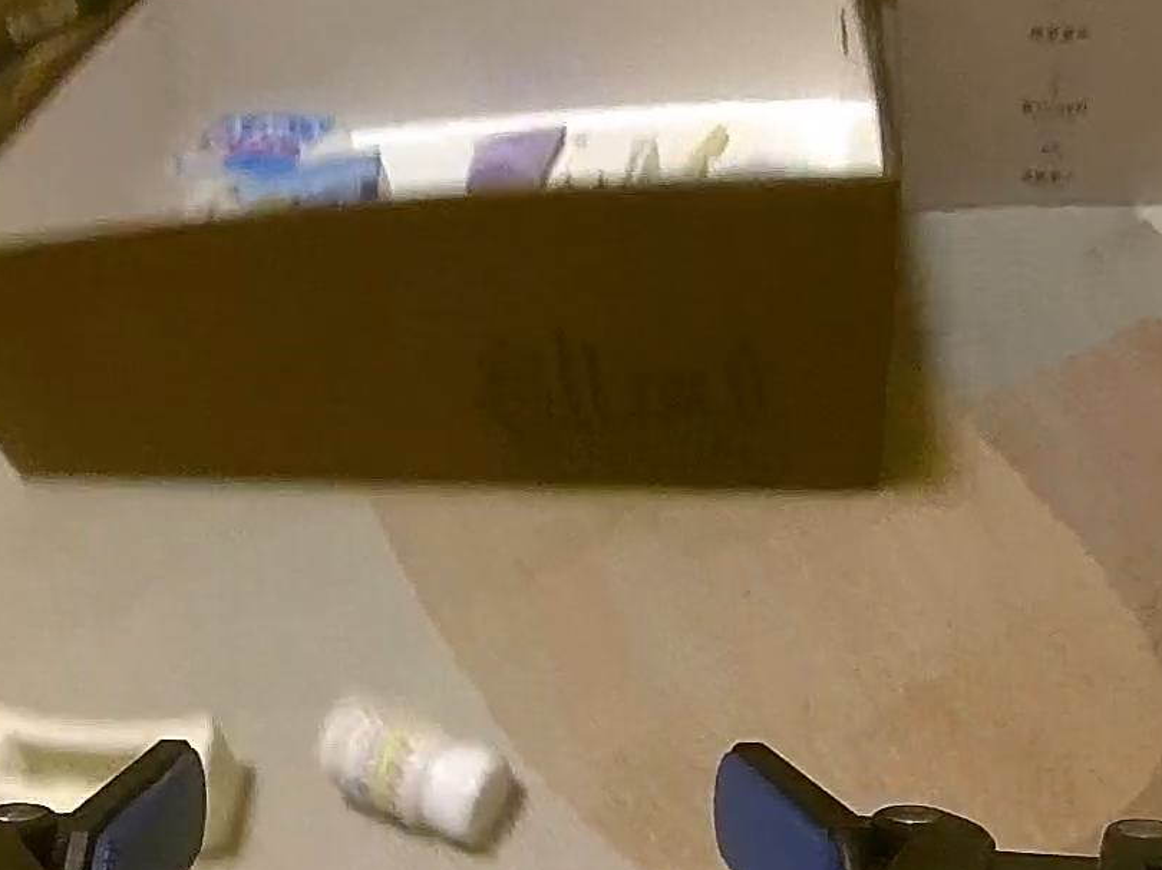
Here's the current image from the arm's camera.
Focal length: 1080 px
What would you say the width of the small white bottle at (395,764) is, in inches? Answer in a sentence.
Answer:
A grasp on the small white bottle at (395,764) requires a jaw opening of about 1.1 in.
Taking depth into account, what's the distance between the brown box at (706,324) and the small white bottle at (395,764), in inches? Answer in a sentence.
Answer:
The straight-line distance between the brown box at (706,324) and the small white bottle at (395,764) is 5.7 in.
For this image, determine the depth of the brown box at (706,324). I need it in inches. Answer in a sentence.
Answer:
The distance from the camera to the brown box at (706,324) is 11.2 in.
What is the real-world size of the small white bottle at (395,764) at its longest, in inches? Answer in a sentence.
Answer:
Judging from the image, the small white bottle at (395,764) is about 2.1 in long.
